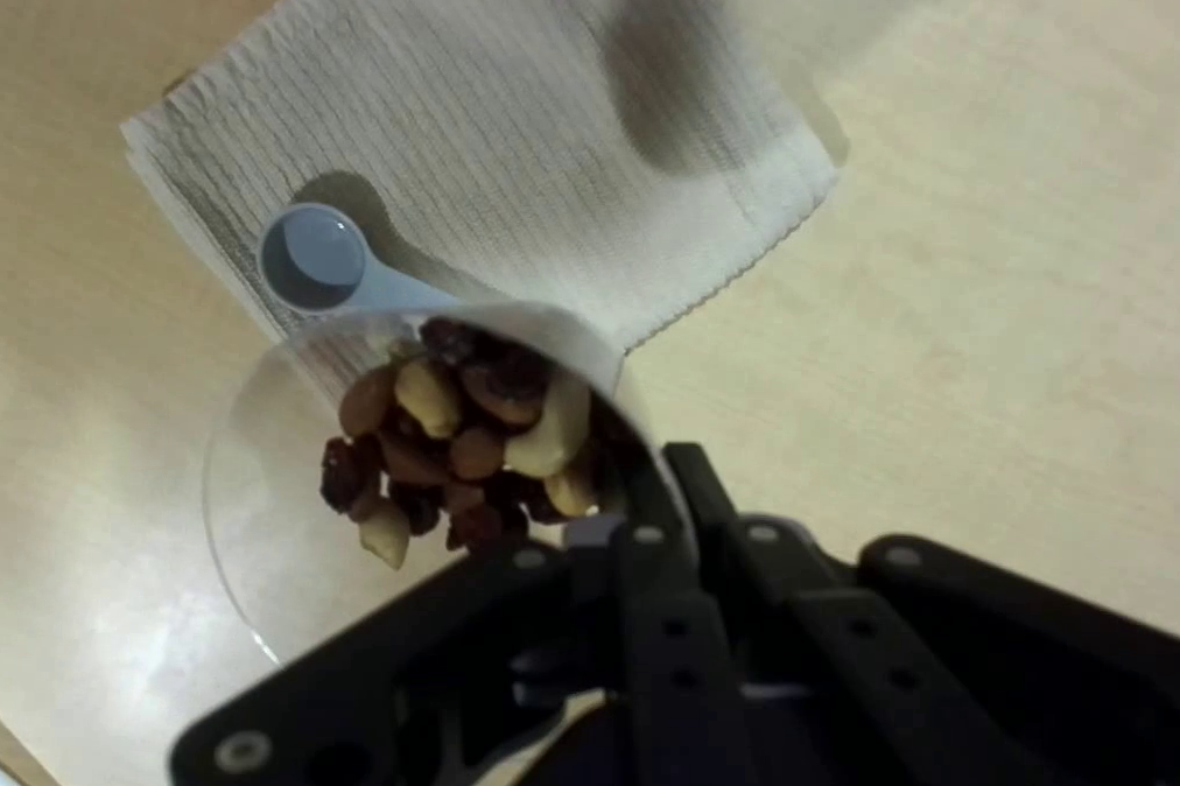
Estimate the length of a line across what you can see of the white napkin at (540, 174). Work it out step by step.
Real span ≈ 27.3 cm
Edge pixels: (139, 174), (835, 174)
Apparent span = 835 - 139 = 696 px
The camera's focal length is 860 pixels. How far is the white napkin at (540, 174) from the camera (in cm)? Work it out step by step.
Distance from the camera = focal length · real span / apparent span = 860 · 27.3 / 696 = 33.7 cm
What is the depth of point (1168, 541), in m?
0.39
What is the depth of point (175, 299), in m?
0.36
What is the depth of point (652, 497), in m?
0.14
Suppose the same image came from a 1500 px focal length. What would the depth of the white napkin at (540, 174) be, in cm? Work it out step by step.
Distance from the camera = focal length · real span / apparent span = 1500 · 27.3 / 696 = 58.8 cm
